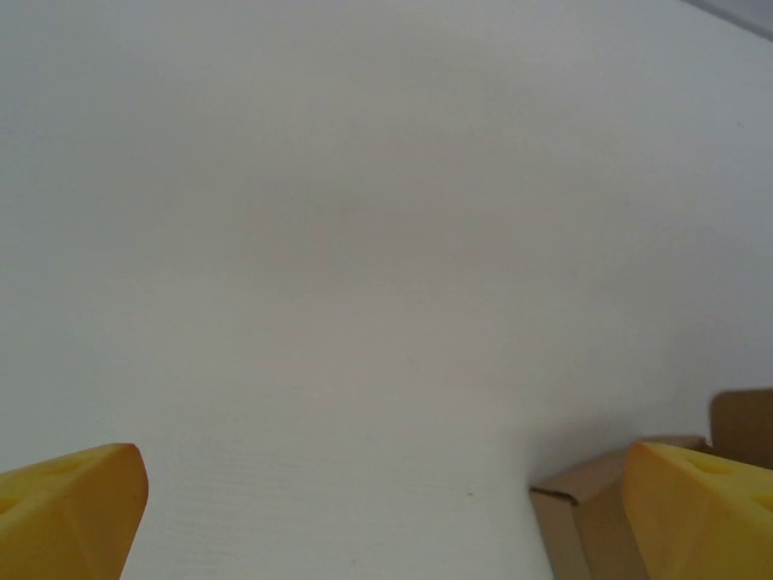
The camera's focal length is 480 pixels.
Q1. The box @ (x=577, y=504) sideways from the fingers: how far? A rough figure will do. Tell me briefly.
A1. Approximately 10 cm to the right.

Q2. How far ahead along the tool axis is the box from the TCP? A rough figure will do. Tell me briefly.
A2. About 10 cm.

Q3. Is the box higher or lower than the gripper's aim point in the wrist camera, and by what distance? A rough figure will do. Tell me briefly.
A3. A correction of 14 cm down.

